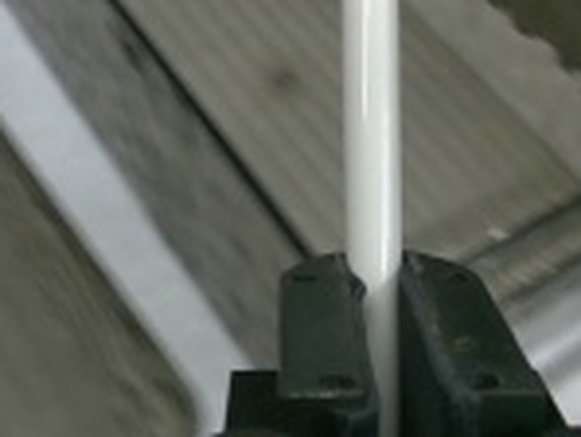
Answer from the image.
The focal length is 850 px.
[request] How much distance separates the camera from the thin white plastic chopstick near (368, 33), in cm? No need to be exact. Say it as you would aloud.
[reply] ten centimetres
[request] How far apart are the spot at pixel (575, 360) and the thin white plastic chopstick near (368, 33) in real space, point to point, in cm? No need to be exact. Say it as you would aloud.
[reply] twenty centimetres
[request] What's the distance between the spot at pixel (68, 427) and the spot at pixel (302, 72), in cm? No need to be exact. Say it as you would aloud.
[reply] seventeen centimetres
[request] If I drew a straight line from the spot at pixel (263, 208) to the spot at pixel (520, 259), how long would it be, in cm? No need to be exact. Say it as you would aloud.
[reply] seven centimetres
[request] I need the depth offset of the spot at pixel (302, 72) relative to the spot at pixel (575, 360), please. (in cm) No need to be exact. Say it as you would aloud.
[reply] six centimetres
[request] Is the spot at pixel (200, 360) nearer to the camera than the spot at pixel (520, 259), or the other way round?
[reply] the spot at pixel (520, 259)
